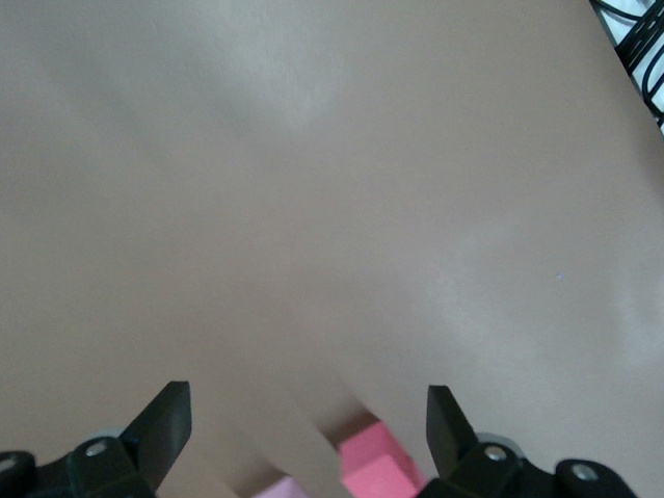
Query: Find the depth of the spot at pixel 466,42. Measure in centimeters.
Result: 40.0 centimetres.
Query: The spot at pixel 251,268 and the spot at pixel 131,133: distance (centimeters)?
Result: 18.6 centimetres.
Query: Looking at this photo, what's the depth of the spot at pixel 251,268 (centimeters)?
Result: 44.0 centimetres.
Query: How far from the camera would you say the spot at pixel 123,249 is (centimeters)?
Result: 43.6 centimetres.
Query: Distance of the spot at pixel 131,133 from the lens (centimeters)?
Result: 41.5 centimetres.
Query: How far does the spot at pixel 245,362 lie from the point of view of this shot (centimeters)?
Result: 45.9 centimetres.
